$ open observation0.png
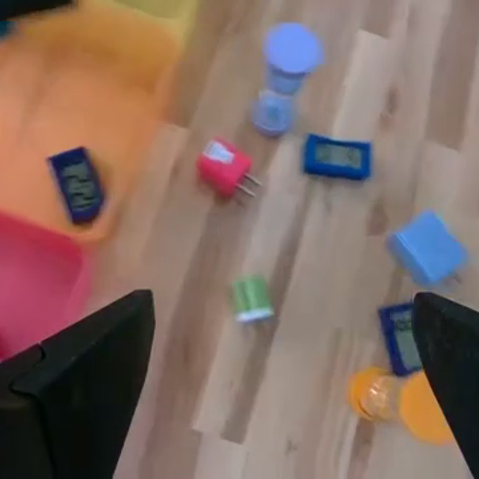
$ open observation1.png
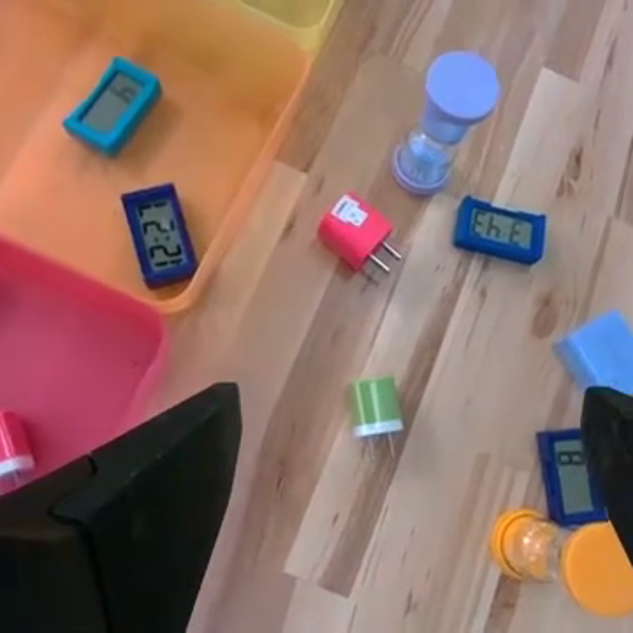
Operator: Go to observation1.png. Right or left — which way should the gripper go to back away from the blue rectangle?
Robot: right
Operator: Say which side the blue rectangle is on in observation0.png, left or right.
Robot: right
